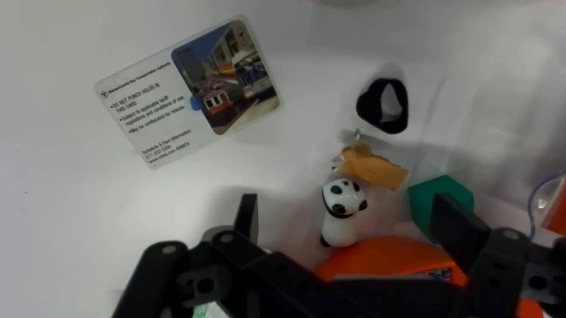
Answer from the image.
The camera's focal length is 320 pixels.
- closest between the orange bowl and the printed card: The printed card.
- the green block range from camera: 20.6 centimeters.
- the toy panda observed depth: 21.0 centimeters.
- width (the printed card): 5.4 centimeters.
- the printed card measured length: 8.5 centimeters.
